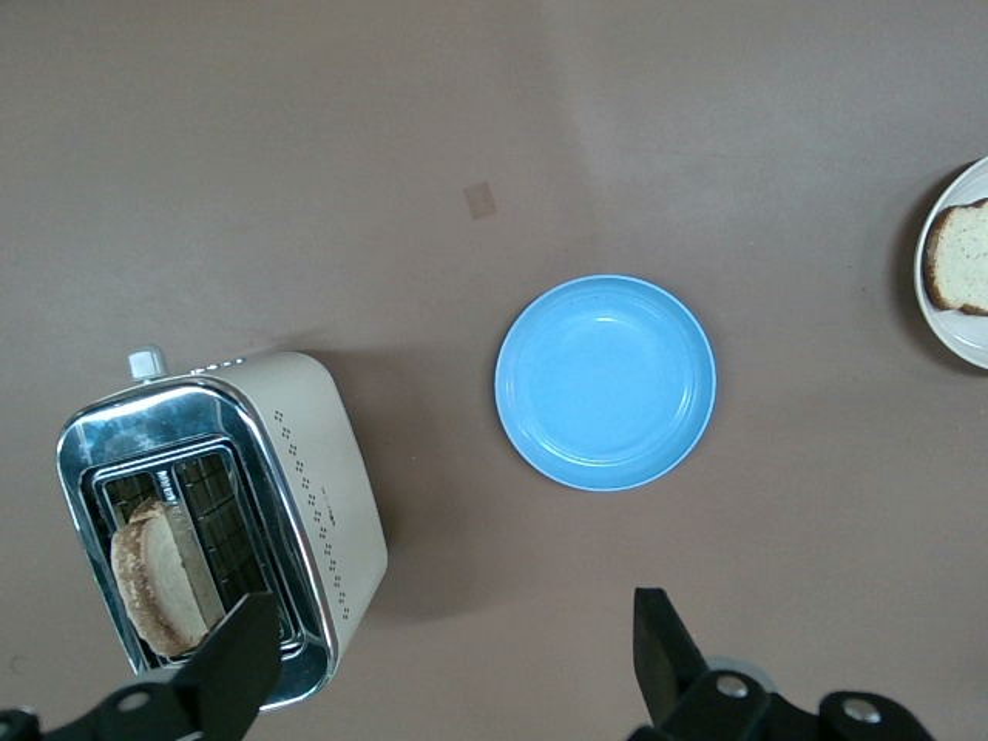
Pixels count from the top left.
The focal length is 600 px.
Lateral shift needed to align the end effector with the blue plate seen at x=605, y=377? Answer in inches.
4.3 in right
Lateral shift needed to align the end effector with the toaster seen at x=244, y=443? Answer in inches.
6.3 in left
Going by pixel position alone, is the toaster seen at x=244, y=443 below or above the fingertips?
above
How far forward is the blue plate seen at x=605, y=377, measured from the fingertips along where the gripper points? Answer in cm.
roughly 39.8 cm
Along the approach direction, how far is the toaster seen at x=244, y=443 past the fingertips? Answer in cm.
roughly 23.5 cm
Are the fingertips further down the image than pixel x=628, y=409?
yes
